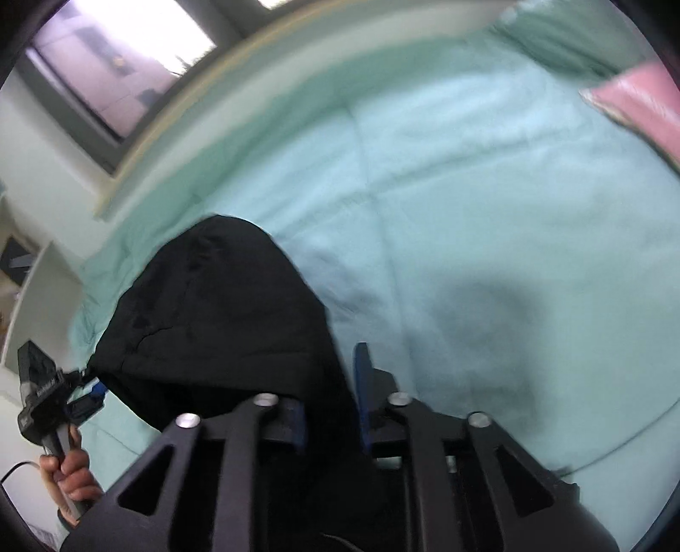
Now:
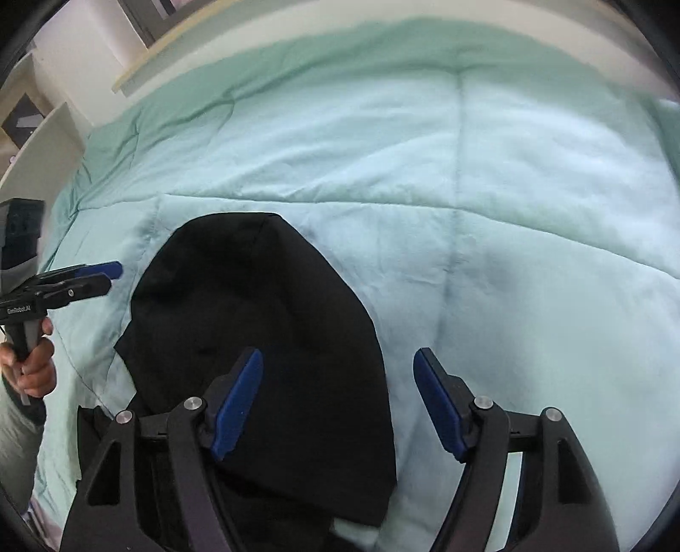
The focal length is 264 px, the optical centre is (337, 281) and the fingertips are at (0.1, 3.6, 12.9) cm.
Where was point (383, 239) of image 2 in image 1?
[333, 241]
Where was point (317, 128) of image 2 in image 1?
[268, 189]
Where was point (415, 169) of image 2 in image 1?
[339, 184]
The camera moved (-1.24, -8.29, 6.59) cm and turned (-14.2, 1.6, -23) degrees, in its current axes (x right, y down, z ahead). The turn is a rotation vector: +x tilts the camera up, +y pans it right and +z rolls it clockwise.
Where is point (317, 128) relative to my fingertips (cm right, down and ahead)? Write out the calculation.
In image 1: (268, 189)
Lens distortion: too large to triangulate
Estimated depth ≈ 25.2 cm
Right of the camera ≈ -2.2 cm
Down from the camera ≈ -16.7 cm
Offset = (right, down, depth) - fingertips = (-2.2, -16.7, 25.2) - (0.1, 3.6, 12.9) = (-2.3, -20.3, 12.3) cm
If I closed now, would that point be between the fingertips? no
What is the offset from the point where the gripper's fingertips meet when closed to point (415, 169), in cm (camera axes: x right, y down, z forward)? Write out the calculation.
In image 1: (339, 184)
Lens distortion: too large to triangulate
Estimated depth ≈ 20.1 cm
Right of the camera ≈ 6.5 cm
Down from the camera ≈ -9.4 cm
Offset = (right, down, depth) - fingertips = (6.5, -9.4, 20.1) - (0.1, 3.6, 12.9) = (6.4, -13.0, 7.2) cm
If I closed now, would that point be between the fingertips? no
